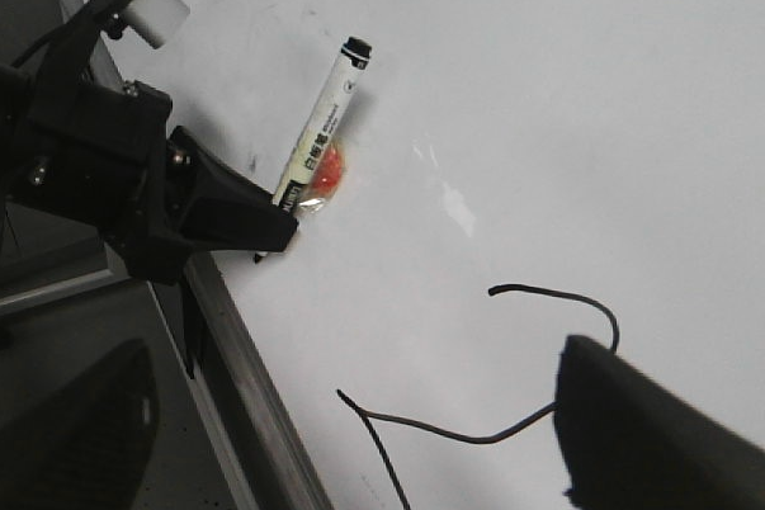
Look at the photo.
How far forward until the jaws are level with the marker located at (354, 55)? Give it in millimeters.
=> 225 mm
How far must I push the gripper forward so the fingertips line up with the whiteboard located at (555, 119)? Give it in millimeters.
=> 180 mm
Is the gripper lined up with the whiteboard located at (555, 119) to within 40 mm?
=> no
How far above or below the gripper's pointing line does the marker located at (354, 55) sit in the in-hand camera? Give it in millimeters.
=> 35 mm up
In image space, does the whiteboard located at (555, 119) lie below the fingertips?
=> no
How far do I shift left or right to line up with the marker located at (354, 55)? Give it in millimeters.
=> 2 mm left
